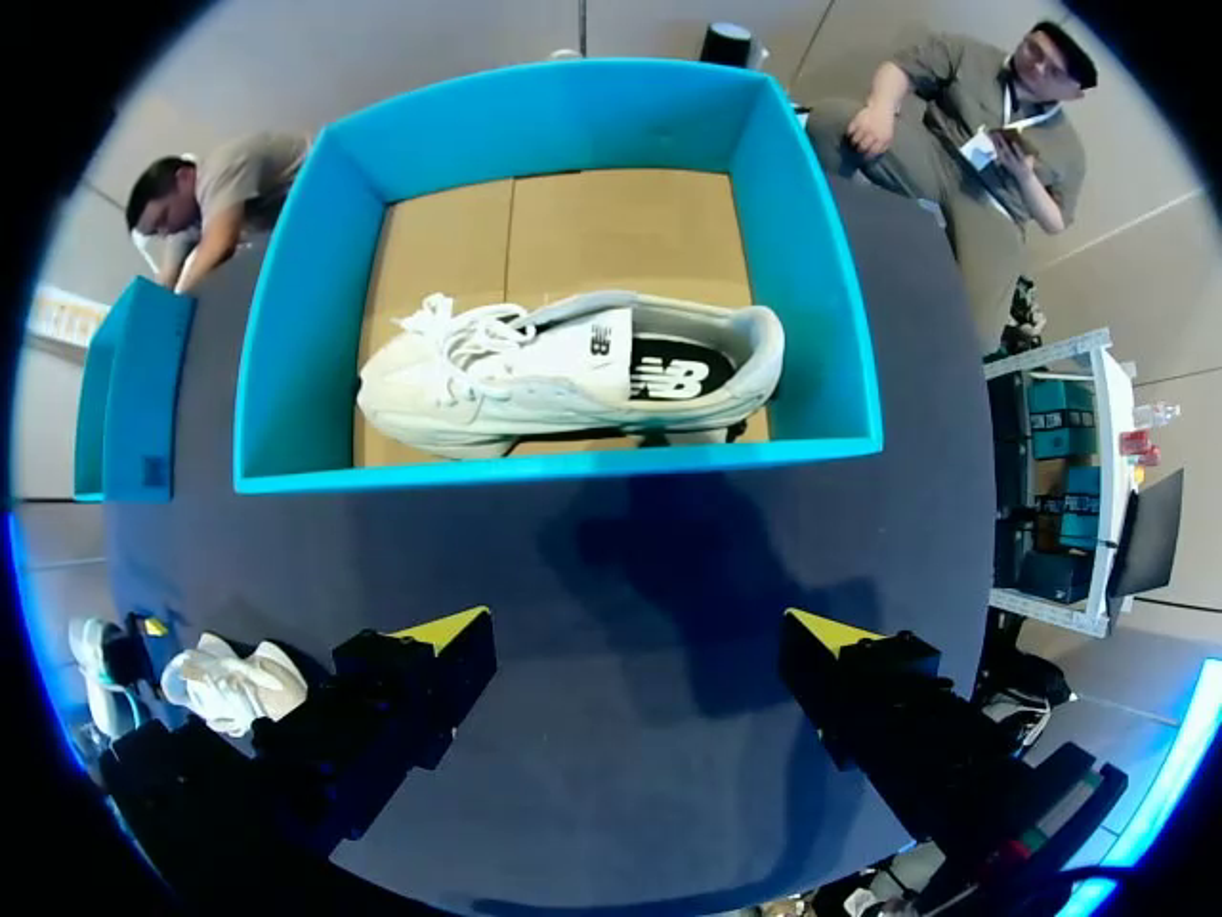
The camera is 0.31m above the tabletop.
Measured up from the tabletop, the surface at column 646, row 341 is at 0.05m.
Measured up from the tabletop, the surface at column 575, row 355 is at 0.10m.
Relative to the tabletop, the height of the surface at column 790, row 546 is 0.00m.
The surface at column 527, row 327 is 0.10m above the tabletop.
